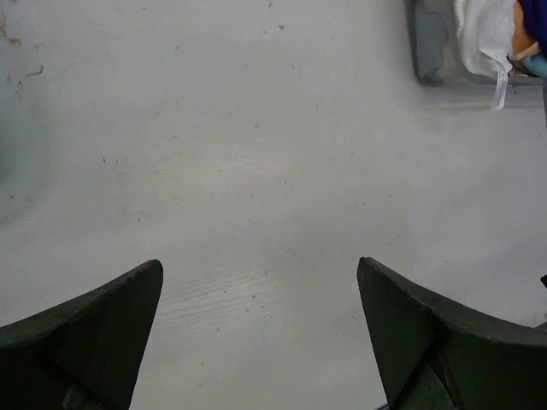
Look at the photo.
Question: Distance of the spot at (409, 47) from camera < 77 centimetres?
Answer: Yes

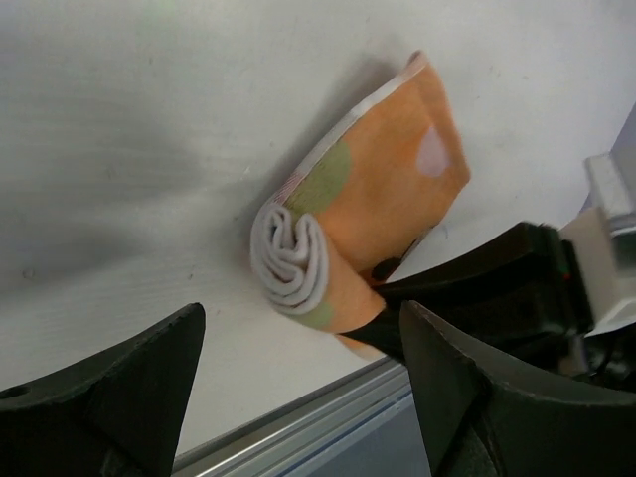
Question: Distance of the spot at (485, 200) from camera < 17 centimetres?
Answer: No

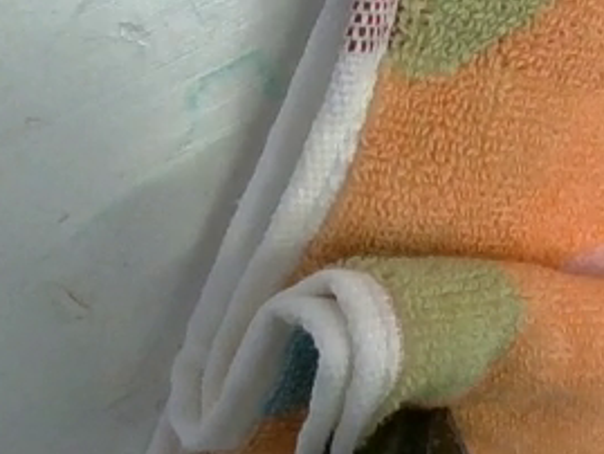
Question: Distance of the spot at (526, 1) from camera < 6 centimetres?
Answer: No

